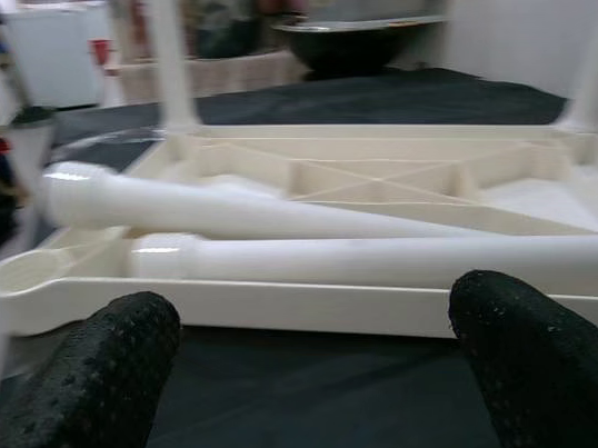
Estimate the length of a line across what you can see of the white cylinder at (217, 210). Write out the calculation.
Physical size ≈ 25.8 cm
Endpoints: (44, 190), (426, 236)
Apparent size = √((426 - 44)² + (236 - 190)²) = 385 px
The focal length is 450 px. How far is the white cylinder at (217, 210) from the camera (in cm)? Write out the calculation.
Distance from the camera = focal length · physical size / apparent size = 450 · 25.8 / 385 = 30.2 cm
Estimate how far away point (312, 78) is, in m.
1.05
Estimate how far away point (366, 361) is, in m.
0.26
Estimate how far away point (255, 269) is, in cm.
27.7
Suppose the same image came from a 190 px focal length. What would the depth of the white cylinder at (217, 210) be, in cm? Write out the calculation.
Distance from the camera = focal length · physical size / apparent size = 190 · 25.8 / 385 = 12.7 cm
